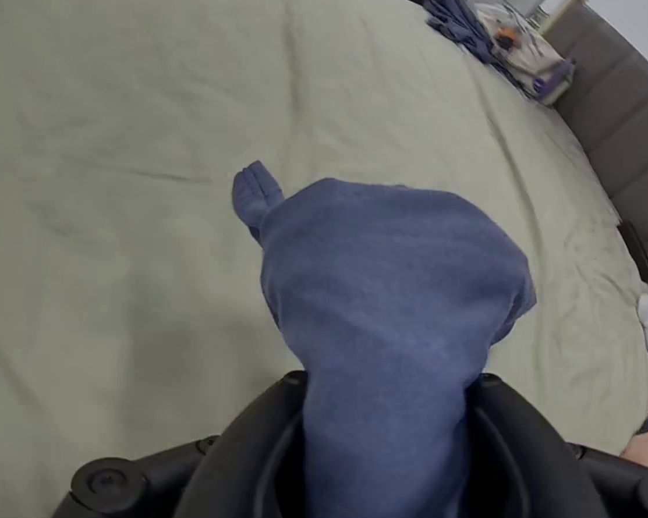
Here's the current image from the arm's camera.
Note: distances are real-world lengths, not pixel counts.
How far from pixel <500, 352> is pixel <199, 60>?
My estimate is 42.5 cm.

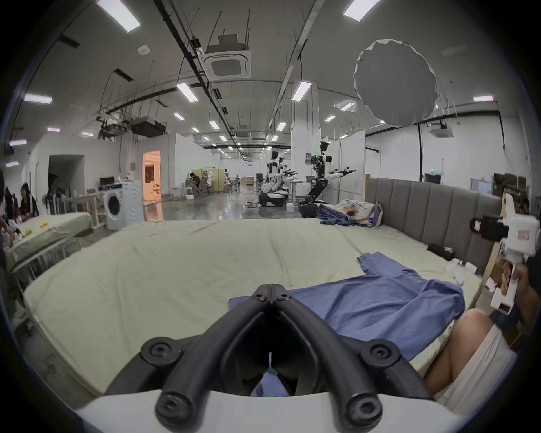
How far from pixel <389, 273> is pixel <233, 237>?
My estimate is 71.0 cm.

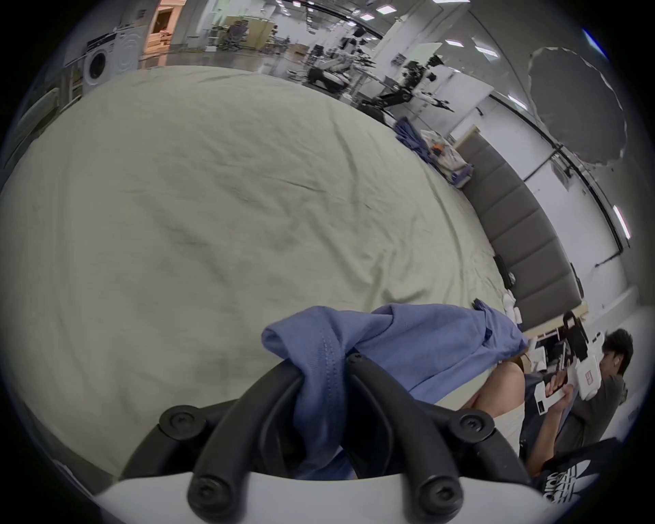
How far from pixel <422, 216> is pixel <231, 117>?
My estimate is 48.4 cm.

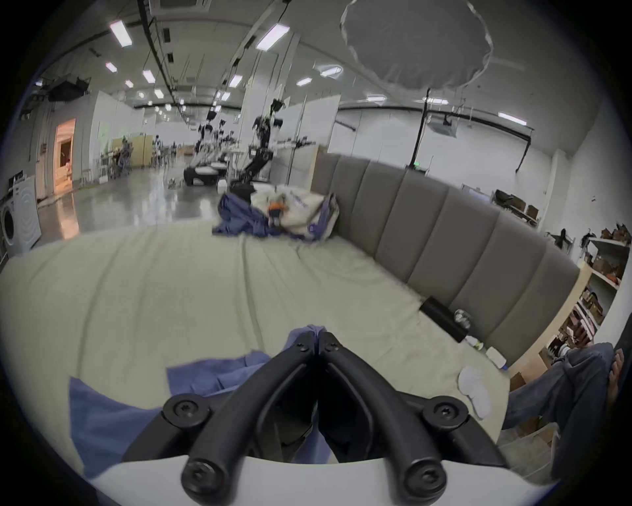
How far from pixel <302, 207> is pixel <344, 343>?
My estimate is 53.7 cm.

